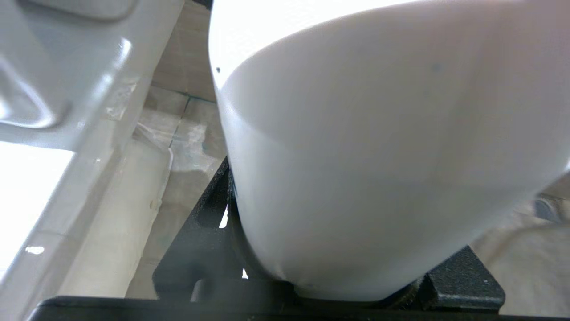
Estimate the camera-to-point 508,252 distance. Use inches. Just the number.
27
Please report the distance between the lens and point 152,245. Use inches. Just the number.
21
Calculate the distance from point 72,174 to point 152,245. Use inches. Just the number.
16
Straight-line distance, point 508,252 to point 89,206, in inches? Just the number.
33
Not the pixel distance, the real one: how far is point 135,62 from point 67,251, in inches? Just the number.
6
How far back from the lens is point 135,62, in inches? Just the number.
8
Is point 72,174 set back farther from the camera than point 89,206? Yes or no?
no
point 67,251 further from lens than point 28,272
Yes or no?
yes
